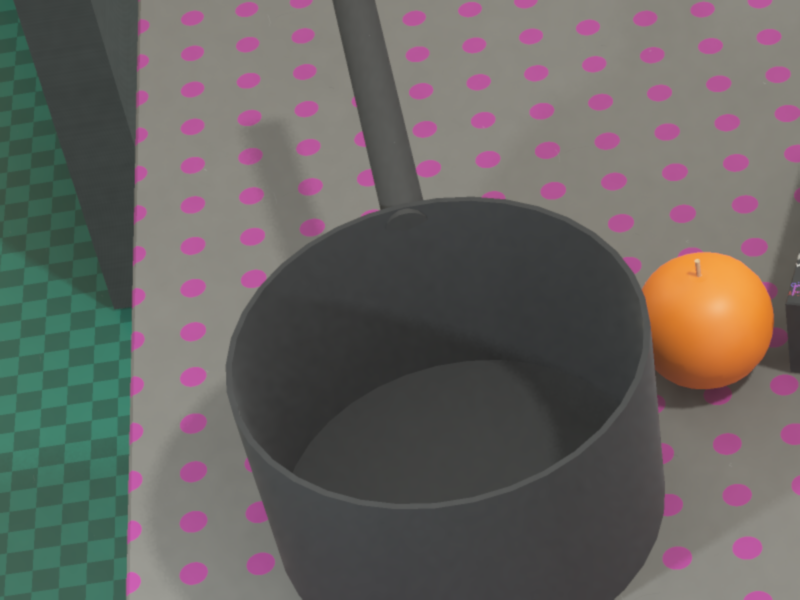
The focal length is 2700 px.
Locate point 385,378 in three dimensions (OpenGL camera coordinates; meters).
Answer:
(-0.007, -0.041, -1.398)

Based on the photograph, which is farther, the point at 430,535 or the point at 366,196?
the point at 366,196

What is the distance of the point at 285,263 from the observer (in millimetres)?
1313

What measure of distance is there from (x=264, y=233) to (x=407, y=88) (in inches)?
5.34

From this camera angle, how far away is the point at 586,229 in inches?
51.08

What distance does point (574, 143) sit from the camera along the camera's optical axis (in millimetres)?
1514

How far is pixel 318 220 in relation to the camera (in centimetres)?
150.2

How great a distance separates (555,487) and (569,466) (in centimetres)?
1.2

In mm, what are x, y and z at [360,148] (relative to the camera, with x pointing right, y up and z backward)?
(-22, 86, -1539)

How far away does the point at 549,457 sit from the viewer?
4.420 ft

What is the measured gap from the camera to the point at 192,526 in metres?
1.36

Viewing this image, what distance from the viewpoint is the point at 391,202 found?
133.4 cm

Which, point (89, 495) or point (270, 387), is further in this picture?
point (89, 495)

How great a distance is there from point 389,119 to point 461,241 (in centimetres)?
7.4

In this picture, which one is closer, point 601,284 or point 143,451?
point 601,284

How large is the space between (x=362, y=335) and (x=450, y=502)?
20.1 cm

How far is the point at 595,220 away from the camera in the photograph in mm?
1468
